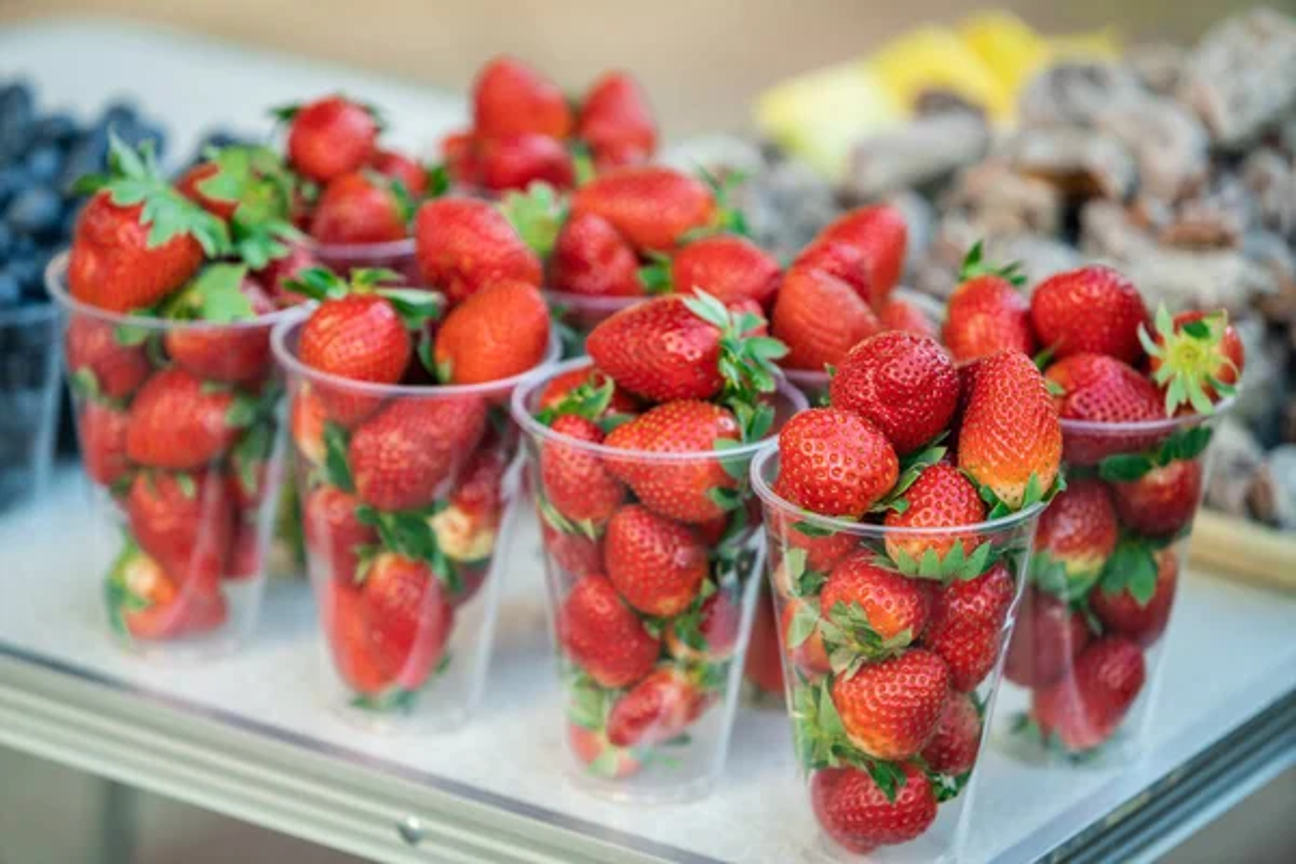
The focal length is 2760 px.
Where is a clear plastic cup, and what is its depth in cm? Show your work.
Position in the image: (646, 601)
Edge pixels: (586, 359), (659, 800)
Apparent span = √((659 − 586)² + (800 − 359)²) = 447 px
True span ≈ 15.4 cm
Distance = focal length × true span / apparent span = 2760 × 15.4 / 447 = 95.1 cm
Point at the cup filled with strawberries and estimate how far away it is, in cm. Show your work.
Position in the image: (903, 579)
Edge pixels: (869, 852), (929, 338)
Apparent span = √((929 − 869)² + (852 − 338)²) = 517 px
True span ≈ 16.4 cm
Distance = focal length × true span / apparent span = 2760 × 16.4 / 517 = 87.6 cm
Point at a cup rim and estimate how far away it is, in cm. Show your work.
Position in the image: (873, 528)
Edge pixels: (752, 489), (1033, 519)
Apparent span = √((1033 − 752)² + (519 − 489)²) = 283 px
True span ≈ 9.0 cm
Distance = focal length × true span / apparent span = 2760 × 9.0 / 283 = 87.8 cm
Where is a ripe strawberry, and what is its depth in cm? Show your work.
Position in the image: (1009, 428)
Edge pixels: (1005, 353), (1014, 506)
Apparent span = √((1014 − 1005)² + (506 − 353)²) = 153 px
True span ≈ 4.9 cm
Distance = focal length × true span / apparent span = 2760 × 4.9 / 153 = 88.4 cm
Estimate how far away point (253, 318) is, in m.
1.043
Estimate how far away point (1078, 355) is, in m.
0.970
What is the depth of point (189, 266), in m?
1.052
